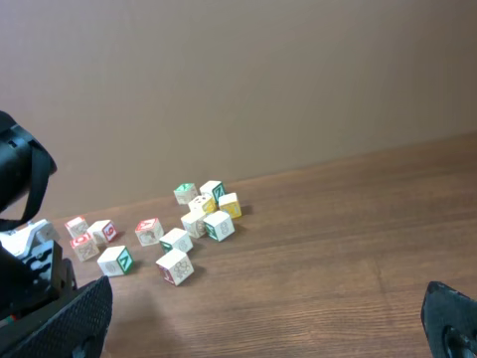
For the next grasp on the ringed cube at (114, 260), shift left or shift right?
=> left
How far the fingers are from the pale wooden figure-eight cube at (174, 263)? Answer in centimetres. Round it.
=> 33
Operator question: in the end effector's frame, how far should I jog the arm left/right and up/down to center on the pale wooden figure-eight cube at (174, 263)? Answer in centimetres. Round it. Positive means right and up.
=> (-12, -19)
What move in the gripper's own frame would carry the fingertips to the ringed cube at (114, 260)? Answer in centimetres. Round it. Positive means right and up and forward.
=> (-21, -21, 28)
